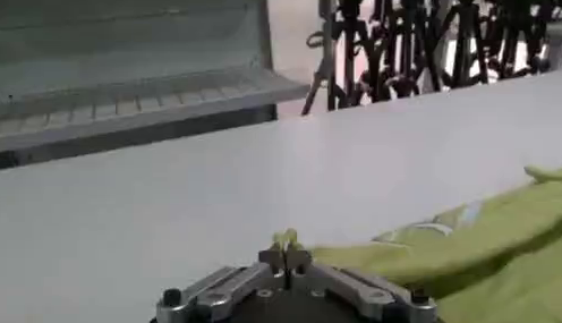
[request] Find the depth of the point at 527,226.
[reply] 30.8 centimeters
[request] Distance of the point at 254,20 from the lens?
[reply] 130.8 centimeters
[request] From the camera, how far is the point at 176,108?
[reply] 96.1 centimeters
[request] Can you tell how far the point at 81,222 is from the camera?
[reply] 36.5 centimeters
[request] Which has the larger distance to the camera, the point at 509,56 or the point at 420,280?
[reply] the point at 509,56
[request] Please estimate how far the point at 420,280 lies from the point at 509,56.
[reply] 167.4 centimeters
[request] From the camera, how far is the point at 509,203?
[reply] 35.4 centimeters
